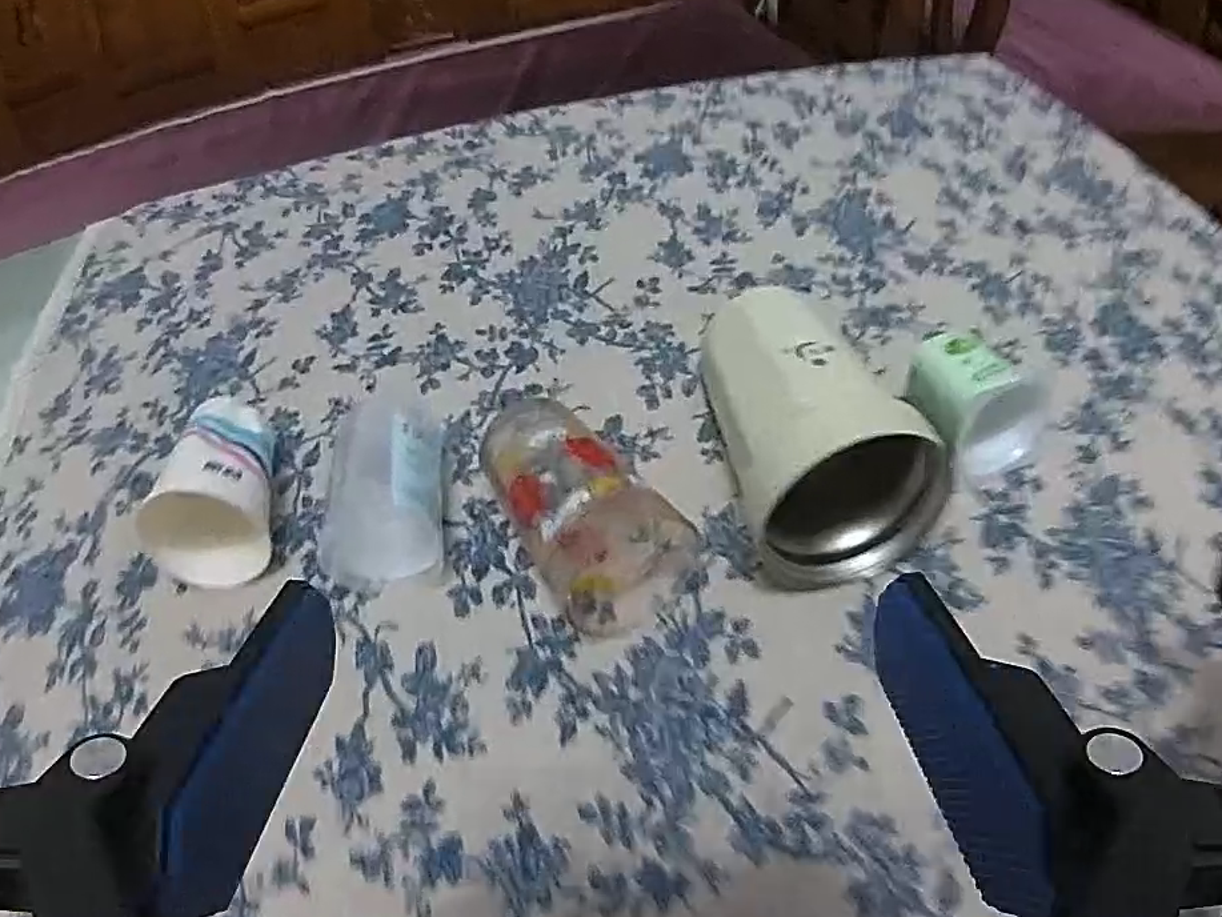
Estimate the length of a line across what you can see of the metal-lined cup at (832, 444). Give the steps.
Actual size ≈ 14.4 cm
Edges: (786, 289), (872, 574)
Size in pixels = √((872 − 786)² + (574 − 289)²) = 298 px
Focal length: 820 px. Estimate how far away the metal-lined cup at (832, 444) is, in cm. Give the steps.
Distance = focal length × actual size / size in pixels = 820 × 14.4 / 298 = 39.6 cm
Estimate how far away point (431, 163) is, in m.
0.699
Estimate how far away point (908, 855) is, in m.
0.260
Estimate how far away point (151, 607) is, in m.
0.374
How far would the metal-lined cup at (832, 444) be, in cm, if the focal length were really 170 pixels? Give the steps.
Distance = focal length × actual size / size in pixels = 170 × 14.4 / 298 = 8.2 cm
